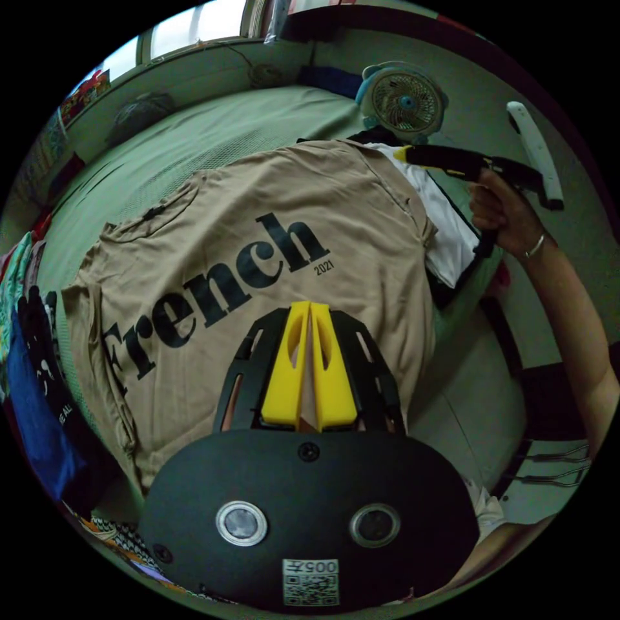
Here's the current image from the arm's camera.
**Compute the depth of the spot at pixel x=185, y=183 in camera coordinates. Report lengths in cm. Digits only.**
26.3

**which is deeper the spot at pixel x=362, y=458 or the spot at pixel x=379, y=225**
spot at pixel x=379, y=225

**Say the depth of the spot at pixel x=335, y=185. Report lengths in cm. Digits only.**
27.1

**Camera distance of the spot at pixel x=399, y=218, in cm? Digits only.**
25.9

